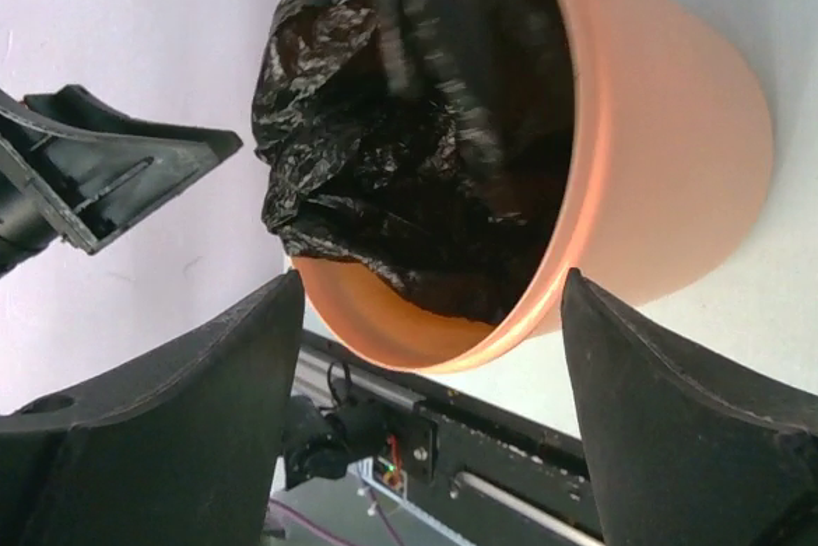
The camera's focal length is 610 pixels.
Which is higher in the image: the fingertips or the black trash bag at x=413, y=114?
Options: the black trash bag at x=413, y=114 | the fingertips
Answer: the black trash bag at x=413, y=114
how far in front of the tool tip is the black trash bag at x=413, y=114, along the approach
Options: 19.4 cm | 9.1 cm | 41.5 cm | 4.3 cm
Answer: 19.4 cm
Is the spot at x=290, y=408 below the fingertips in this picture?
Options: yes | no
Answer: yes
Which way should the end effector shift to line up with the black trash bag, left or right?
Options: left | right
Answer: left
